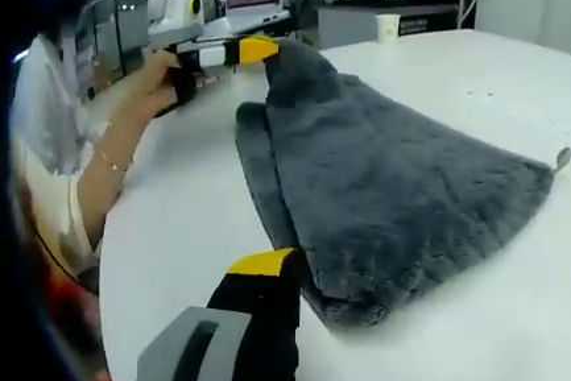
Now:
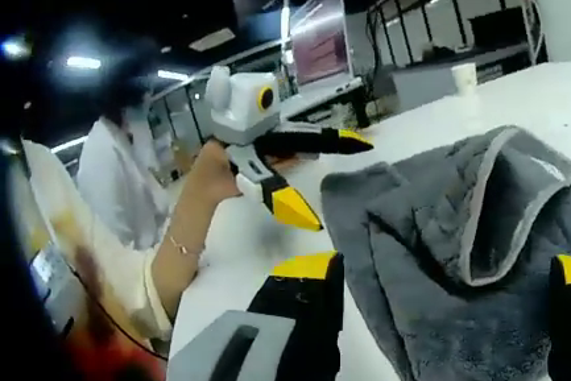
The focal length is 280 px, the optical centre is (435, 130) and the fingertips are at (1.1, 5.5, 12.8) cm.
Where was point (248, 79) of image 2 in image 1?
out of view
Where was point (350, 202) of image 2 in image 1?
[263, 134]
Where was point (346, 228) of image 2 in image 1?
[258, 159]
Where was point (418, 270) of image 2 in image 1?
[319, 197]
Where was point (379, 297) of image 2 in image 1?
[284, 218]
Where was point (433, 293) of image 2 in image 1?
[330, 214]
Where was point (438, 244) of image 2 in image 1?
[339, 174]
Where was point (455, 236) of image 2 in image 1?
[354, 169]
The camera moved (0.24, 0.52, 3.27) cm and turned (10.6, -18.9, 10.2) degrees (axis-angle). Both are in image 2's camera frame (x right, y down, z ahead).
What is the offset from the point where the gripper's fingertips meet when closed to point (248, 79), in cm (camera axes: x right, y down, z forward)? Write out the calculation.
In image 1: out of view, so can't triangulate
Estimated depth ≈ 23.3 cm
Right of the camera ≈ -18.9 cm
Down from the camera ≈ -5.1 cm
Offset = (right, down, depth) - fingertips = (-18.9, -5.1, 23.3) - (1.1, 5.5, 12.8) = (-20.0, -10.6, 10.5) cm
If I closed now, would that point be between the fingertips? no
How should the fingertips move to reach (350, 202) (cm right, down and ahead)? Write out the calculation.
In image 1: (263, 134)
Lens distortion: too large to triangulate
Estimated depth ≈ 31.7 cm
Right of the camera ≈ -10.3 cm
Down from the camera ≈ 8.6 cm
Offset = (right, down, depth) - fingertips = (-10.3, 8.6, 31.7) - (1.1, 5.5, 12.8) = (-11.4, 3.1, 18.9) cm
If I closed now, would that point be between the fingertips? no
